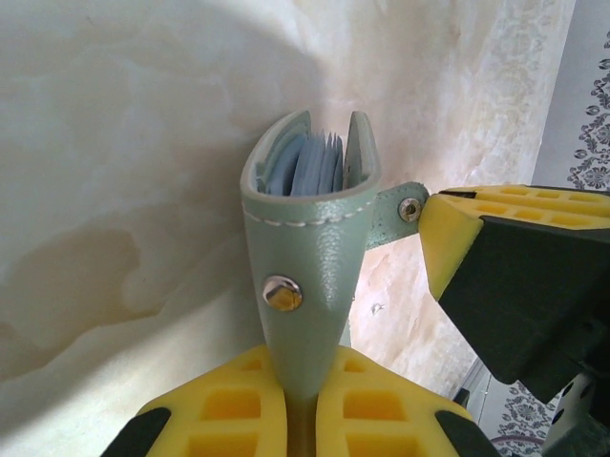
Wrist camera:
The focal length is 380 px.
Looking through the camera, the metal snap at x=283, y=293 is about 6 centimetres away.
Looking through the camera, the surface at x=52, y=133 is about 7 centimetres away.
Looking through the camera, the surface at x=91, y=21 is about 7 centimetres away.
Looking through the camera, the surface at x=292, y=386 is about 7 centimetres away.
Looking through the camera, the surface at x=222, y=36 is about 9 centimetres away.
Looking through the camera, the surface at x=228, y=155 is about 10 centimetres away.
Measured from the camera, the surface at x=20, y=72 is 6 centimetres away.
